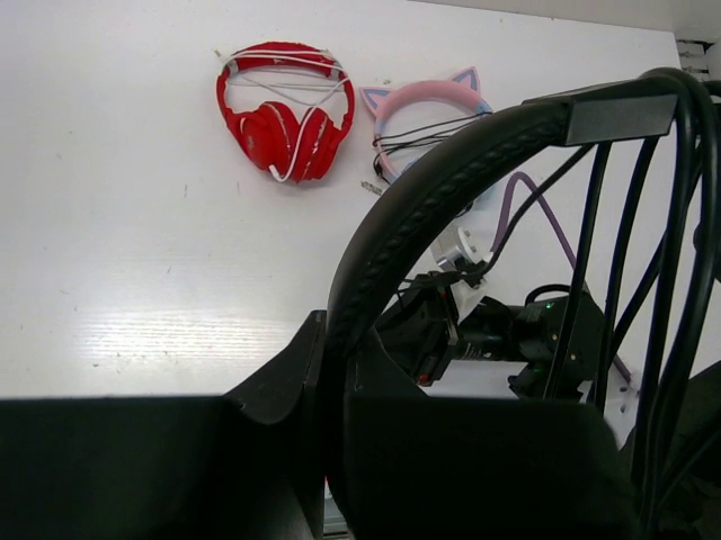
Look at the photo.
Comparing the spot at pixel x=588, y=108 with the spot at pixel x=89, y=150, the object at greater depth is the spot at pixel x=89, y=150.
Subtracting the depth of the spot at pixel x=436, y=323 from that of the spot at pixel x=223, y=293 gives 16.0 centimetres.
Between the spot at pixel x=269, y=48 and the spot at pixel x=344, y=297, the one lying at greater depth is the spot at pixel x=269, y=48.
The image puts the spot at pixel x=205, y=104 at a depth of 57.9 centimetres.
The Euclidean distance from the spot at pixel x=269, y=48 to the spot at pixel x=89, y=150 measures 26.1 centimetres.
